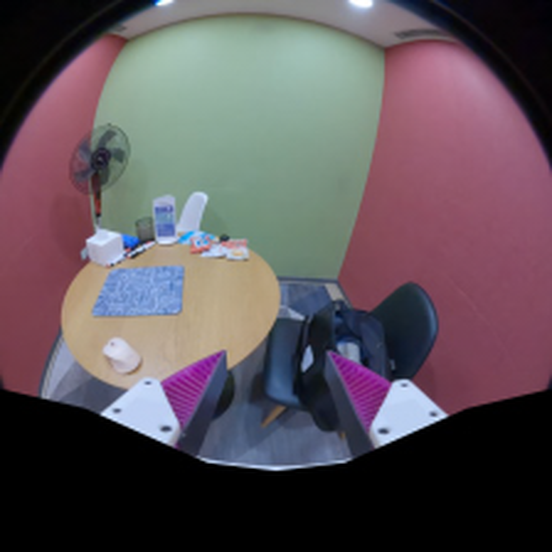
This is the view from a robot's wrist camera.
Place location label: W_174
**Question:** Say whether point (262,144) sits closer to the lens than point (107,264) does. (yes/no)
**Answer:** No

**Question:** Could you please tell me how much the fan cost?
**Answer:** Sorry, I can't tell from a photo.

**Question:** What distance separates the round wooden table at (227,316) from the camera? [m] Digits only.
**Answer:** 0.567

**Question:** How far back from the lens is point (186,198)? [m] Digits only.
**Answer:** 1.487

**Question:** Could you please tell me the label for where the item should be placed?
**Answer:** The item should be placed at W_174.

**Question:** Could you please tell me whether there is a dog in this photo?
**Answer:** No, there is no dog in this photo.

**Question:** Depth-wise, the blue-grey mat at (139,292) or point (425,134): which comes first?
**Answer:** blue-grey mat at (139,292)

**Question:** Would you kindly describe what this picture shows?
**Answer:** The picture shows a small room with green and red walls, a round wooden table holding a blue mat and assorted items, a standing fan, and a dark chair with a bag on it, with two gripper jaws in the foreground.

